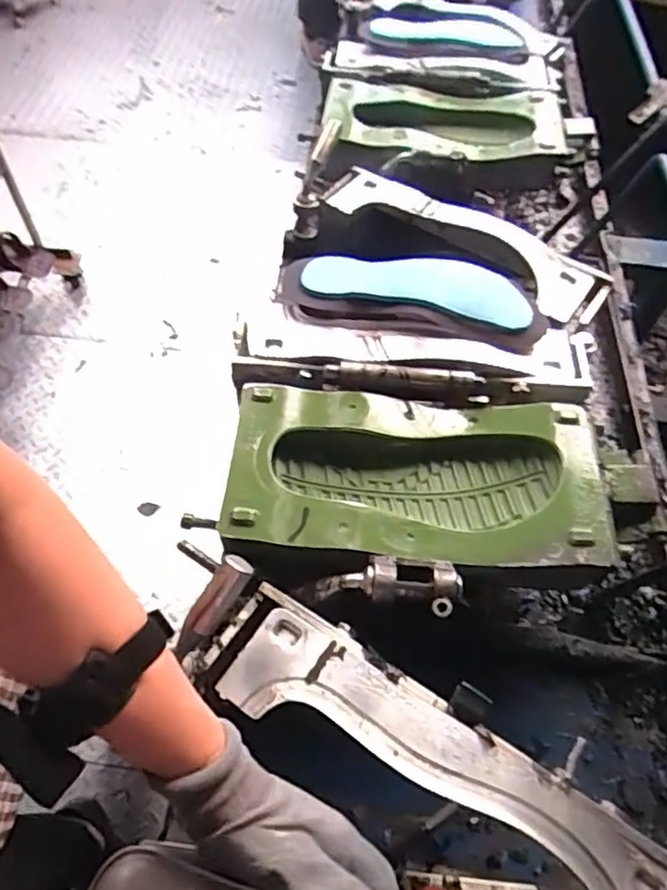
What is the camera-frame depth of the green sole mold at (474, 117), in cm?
89.7
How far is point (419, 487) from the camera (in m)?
0.552
